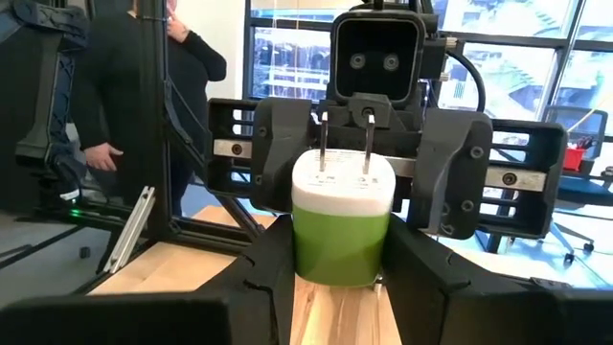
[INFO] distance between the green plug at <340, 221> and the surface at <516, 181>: 4.0 inches
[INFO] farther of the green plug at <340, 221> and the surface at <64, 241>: the surface at <64, 241>
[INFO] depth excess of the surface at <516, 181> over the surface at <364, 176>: 2.0 inches
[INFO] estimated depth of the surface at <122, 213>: 24.9 inches
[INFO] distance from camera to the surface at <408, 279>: 3.1 inches
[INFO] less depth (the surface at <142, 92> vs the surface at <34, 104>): the surface at <142, 92>
